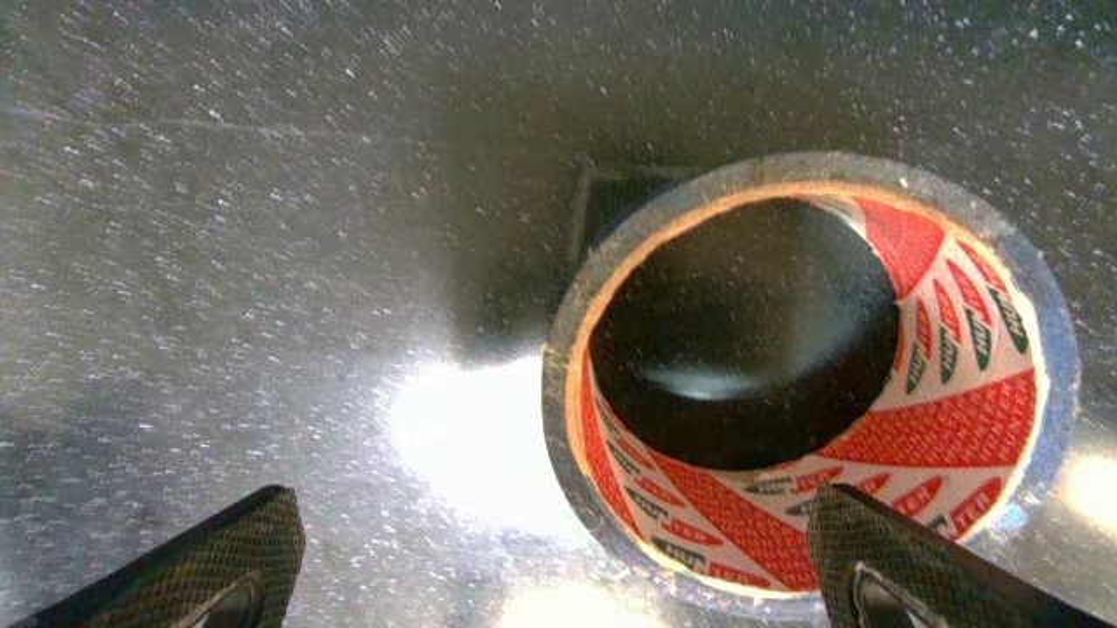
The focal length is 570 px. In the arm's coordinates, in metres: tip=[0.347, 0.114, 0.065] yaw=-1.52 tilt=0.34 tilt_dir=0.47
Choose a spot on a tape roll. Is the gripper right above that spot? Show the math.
Tape roll: pixel (812, 374)
Where the gripper would land: (565, 469)
Gap right in the picture ≈ 0.058 m
Gap up in the picture ≈ 0.008 m
Picture right, in the arm's axes = (cos(yaw), sin(yaw)) = (cos(-1.52), sin(-1.52)) = (0.051, -0.999)
Picture up, in the arm's axes = (-sin(yaw), cos(yaw)) = (0.999, 0.051)
Move = gap right × picture right + gap up × picture up = 0.058 × (0.051, -0.999) + 0.008 × (0.999, 0.051) = (0.011, -0.058) m
New position = tip + move = (0.347, 0.114) + (0.011, -0.058) = (0.358, 0.056) m
Length of the move = √(0.011² + (-0.058)²) = 0.059 m
Lined up (within 0.02 m)? 0.059 ≥ 0.02, so no
